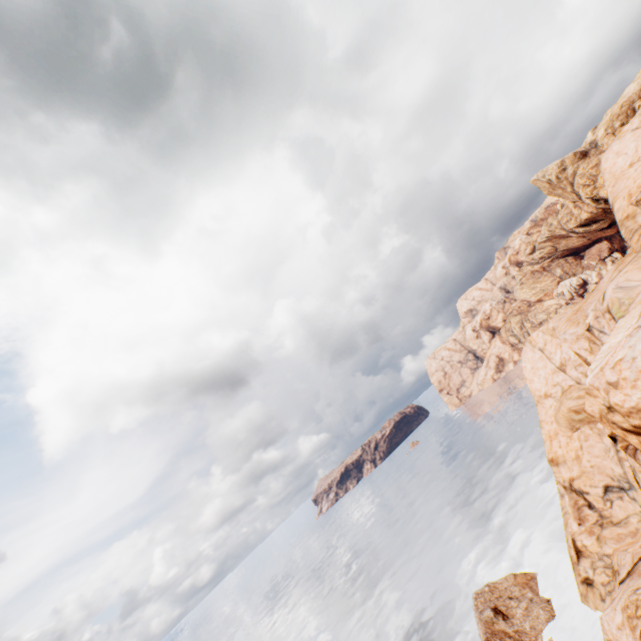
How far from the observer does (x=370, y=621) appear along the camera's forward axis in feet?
181

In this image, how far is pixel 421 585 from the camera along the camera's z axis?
52.5 metres

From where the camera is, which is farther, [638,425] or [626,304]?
[626,304]

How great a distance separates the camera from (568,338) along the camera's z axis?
28.5 metres

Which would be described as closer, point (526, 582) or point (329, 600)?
point (526, 582)

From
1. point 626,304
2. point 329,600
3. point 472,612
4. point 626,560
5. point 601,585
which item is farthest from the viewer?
point 329,600

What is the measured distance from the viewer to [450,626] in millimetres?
39969

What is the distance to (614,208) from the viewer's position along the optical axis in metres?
26.8

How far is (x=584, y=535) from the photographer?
30.5m

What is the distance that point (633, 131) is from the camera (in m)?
27.9

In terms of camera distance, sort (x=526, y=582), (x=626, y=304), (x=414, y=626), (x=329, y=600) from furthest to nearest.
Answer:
1. (x=329, y=600)
2. (x=414, y=626)
3. (x=526, y=582)
4. (x=626, y=304)

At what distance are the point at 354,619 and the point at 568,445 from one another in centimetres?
5390

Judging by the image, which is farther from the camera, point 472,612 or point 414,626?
point 414,626

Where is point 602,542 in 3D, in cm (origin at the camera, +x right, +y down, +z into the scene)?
(2566, 2019, 2917)

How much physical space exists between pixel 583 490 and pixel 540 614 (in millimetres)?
12752

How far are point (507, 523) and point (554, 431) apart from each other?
23.2 m

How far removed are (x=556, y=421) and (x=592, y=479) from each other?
5.95 metres

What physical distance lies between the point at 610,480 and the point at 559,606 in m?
13.4

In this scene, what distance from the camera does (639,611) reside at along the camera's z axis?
18.7m

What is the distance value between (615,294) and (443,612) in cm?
4628

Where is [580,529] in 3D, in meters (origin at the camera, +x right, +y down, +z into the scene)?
(25.19, 20.24, 31.06)

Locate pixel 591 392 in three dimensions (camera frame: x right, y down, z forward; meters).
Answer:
(12.03, 3.18, 14.23)

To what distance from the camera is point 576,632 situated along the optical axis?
2802 cm
